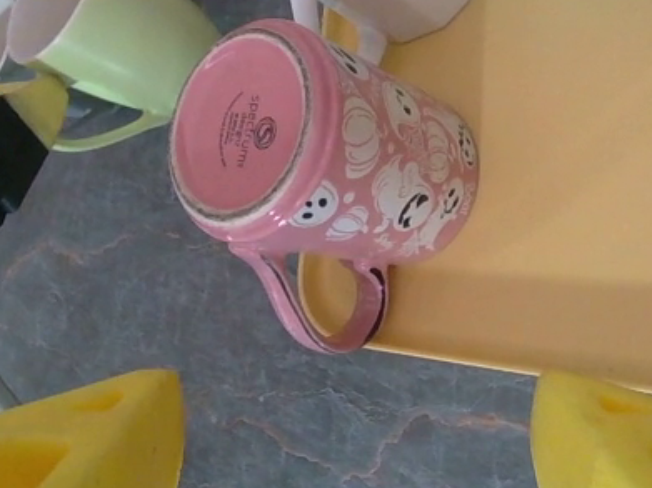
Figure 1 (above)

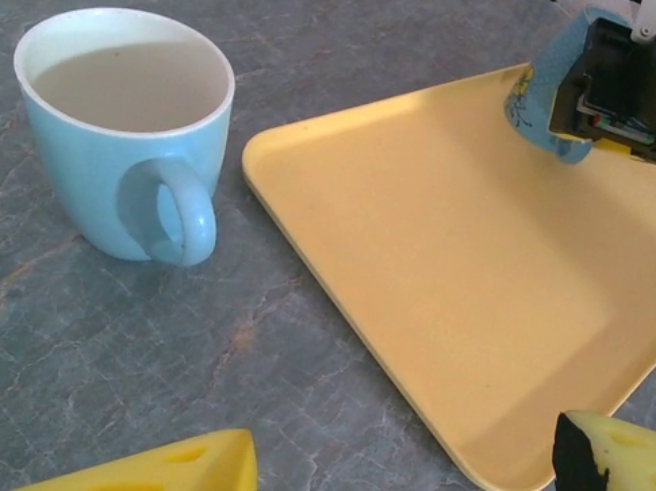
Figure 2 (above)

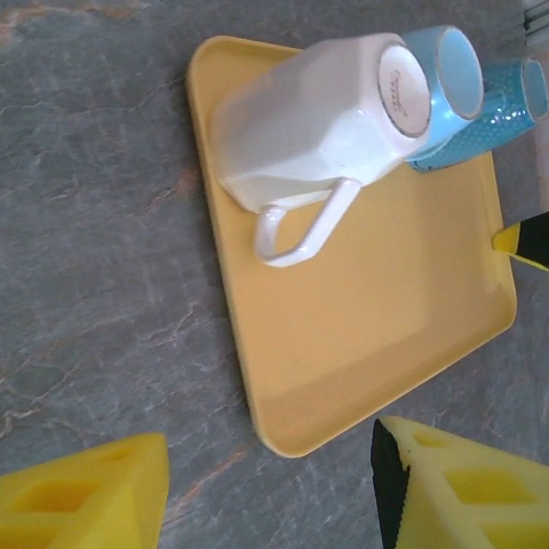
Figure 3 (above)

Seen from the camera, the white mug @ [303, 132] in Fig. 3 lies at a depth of 218 mm.
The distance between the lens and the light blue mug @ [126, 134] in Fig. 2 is 198 mm.
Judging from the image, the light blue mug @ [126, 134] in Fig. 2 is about 116 mm long.
